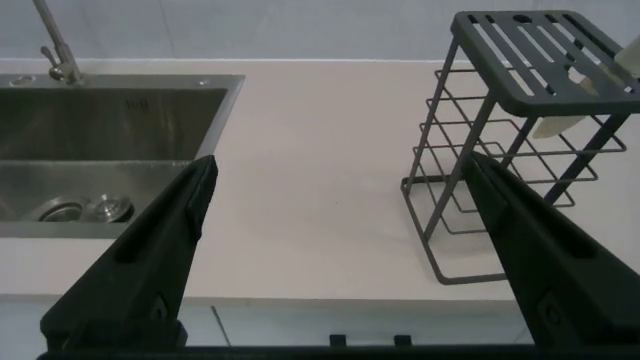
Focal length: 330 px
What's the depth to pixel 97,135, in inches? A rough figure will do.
26 in
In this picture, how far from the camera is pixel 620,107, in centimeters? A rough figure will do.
20 cm
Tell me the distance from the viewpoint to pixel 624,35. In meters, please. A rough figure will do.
0.71 m
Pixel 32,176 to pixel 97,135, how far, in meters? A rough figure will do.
0.15 m
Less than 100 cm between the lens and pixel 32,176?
Yes
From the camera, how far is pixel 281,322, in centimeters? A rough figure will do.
37 cm
